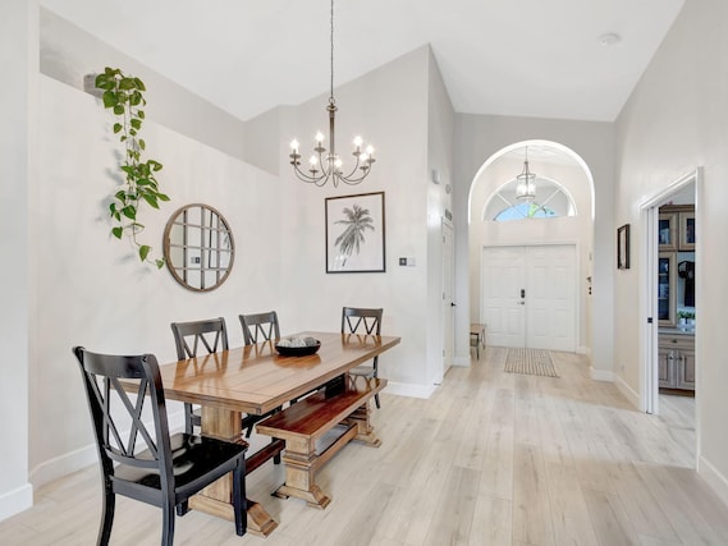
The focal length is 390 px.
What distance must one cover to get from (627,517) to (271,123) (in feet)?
15.9

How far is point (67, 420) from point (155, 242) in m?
1.32

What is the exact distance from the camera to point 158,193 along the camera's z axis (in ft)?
9.21

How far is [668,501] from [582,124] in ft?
14.2

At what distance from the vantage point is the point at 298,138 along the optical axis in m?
4.77

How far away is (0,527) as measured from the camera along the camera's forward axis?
75.5 inches

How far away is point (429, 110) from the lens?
13.5 ft

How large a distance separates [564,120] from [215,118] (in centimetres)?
433

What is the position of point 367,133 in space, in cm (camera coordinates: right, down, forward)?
(4, -156, 440)

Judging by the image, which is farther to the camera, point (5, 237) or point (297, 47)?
point (297, 47)

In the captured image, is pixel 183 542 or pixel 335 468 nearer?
pixel 183 542

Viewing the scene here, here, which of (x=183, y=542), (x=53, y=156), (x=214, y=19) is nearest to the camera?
(x=183, y=542)

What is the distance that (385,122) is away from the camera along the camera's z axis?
4.30 meters

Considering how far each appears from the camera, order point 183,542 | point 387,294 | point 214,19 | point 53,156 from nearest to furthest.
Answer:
1. point 183,542
2. point 53,156
3. point 214,19
4. point 387,294

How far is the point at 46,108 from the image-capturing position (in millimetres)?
2336

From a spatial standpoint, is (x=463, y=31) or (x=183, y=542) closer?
(x=183, y=542)

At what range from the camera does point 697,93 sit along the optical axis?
2.66 metres

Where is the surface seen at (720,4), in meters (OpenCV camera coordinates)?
(2.11, -1.58, 2.34)

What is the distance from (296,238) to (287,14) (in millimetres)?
2227

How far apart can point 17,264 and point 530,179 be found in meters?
6.54

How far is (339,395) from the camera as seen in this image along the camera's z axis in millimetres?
2762

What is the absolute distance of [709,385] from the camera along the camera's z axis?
2465 millimetres

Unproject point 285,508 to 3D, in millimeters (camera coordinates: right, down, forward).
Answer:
(-420, 1268, 2118)
